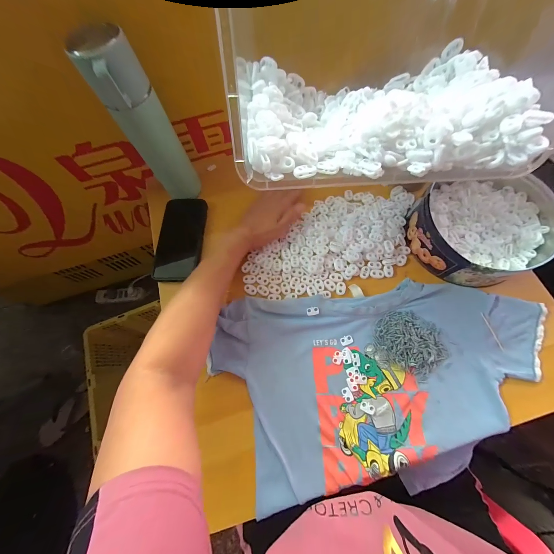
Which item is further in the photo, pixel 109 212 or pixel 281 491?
pixel 109 212

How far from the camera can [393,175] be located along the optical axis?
227 millimetres

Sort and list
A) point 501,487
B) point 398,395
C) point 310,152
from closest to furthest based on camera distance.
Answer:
point 310,152 < point 398,395 < point 501,487

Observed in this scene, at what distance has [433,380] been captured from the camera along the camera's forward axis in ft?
1.100

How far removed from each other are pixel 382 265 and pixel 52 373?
50.49 inches

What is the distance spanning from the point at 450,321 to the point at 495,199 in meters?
0.213

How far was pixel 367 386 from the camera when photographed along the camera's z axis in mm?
338

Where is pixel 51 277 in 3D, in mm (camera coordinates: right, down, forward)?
(-834, 1, 868)

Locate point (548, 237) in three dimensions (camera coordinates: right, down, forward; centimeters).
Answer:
(41.0, -6.0, 35.5)

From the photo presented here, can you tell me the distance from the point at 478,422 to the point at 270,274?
1.157ft

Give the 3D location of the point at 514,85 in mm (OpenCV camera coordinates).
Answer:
(225, -181, 223)

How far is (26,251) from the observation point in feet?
1.783

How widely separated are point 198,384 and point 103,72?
1.277ft

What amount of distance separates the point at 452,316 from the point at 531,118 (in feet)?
0.836

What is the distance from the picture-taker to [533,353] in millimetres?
336

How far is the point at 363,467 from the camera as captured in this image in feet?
1.002

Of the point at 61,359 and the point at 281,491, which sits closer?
the point at 281,491

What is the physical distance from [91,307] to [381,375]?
46.99 inches

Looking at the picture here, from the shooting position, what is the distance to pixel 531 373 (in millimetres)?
325

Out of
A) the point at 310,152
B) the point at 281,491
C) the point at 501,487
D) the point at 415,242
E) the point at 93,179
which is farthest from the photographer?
the point at 501,487

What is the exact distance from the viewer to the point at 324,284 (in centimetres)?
39.1

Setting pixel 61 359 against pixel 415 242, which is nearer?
pixel 415 242

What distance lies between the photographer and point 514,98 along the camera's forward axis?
0.221m
